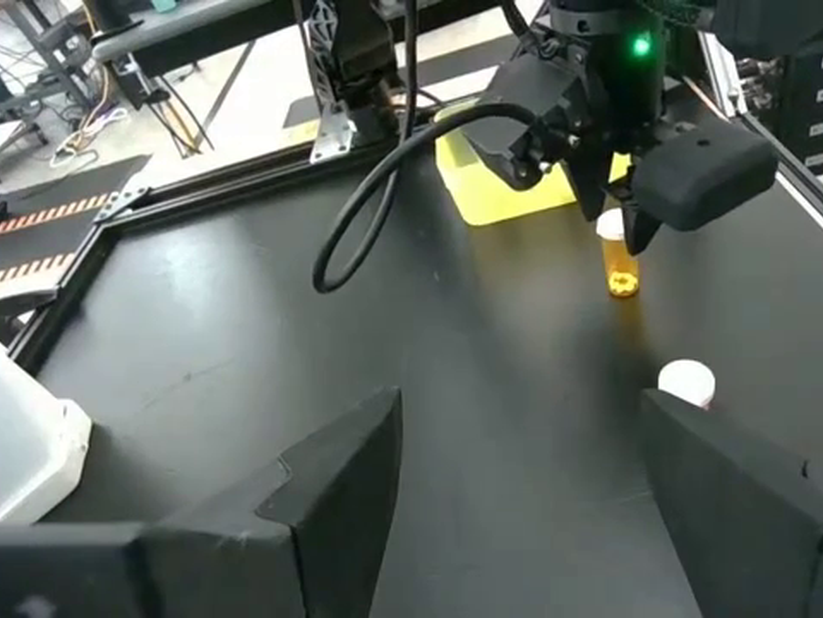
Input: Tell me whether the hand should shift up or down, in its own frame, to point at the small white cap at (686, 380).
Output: down
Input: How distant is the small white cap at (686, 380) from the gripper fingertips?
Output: 7.4 inches
